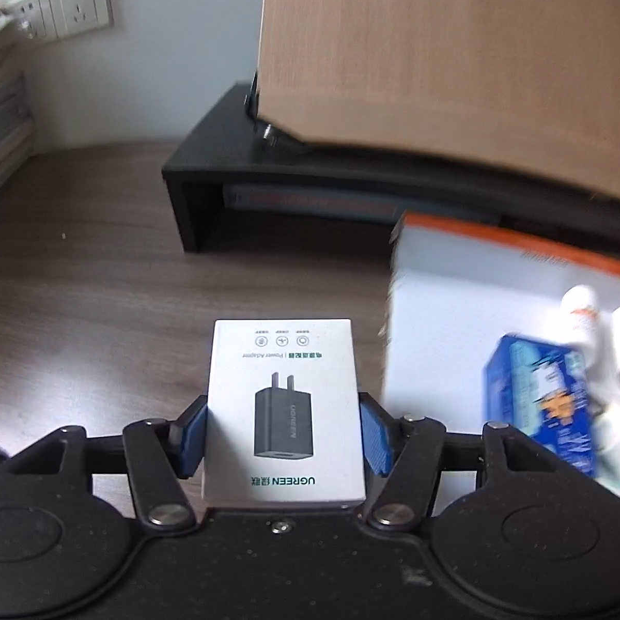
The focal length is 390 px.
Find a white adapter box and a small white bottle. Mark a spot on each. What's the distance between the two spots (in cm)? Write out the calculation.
White adapter box: at (281, 407), depth ≈ 12.5 cm
Small white bottle: at (580, 310), depth ≈ 19.7 cm
Gap across the image ≈ 19.9 cm
Depth gap = 19.7 − 12.5 = 7.2 cm
Straight-line distance = √(gap across the image² + depth gap²) = √(19.9² + 7.2²) = 21.2 cm
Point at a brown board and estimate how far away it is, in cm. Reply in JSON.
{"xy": [459, 52], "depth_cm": 20.5}
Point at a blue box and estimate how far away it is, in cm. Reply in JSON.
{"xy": [543, 403], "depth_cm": 15.8}
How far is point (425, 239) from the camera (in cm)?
24.0
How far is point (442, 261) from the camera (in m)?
0.25
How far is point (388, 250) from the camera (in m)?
0.28
